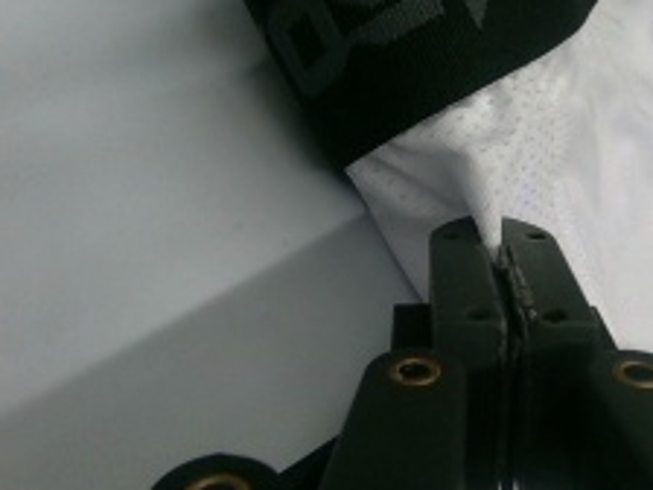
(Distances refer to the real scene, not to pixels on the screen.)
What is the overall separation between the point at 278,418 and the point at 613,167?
0.10 meters

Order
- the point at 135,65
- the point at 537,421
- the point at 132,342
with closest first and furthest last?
the point at 537,421 → the point at 132,342 → the point at 135,65

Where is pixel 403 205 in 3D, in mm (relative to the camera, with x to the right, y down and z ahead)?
(13, -6, 100)

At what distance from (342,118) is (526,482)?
67 millimetres

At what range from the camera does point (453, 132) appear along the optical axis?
0.09 metres

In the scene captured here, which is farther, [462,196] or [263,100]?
[263,100]

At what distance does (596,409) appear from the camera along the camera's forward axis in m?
0.06

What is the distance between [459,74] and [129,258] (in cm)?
5.9

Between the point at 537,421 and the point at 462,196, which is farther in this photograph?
the point at 462,196

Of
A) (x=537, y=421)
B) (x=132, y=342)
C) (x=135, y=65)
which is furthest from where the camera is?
(x=135, y=65)

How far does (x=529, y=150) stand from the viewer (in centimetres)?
10.3

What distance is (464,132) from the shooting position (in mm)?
92

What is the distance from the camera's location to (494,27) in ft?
0.33

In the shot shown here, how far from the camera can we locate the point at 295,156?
0.12 m

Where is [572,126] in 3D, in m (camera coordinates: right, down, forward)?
(0.056, -0.027, 0.137)

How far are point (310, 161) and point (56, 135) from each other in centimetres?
4.2

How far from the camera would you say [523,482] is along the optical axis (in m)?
0.08

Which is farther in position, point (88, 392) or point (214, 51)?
point (214, 51)

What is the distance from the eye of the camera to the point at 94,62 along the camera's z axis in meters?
0.12

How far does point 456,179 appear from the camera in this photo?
95 millimetres

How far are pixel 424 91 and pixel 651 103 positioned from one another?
0.328ft

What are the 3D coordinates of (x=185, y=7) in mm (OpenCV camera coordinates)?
(-27, -47, 129)

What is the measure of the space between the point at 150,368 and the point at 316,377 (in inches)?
0.97
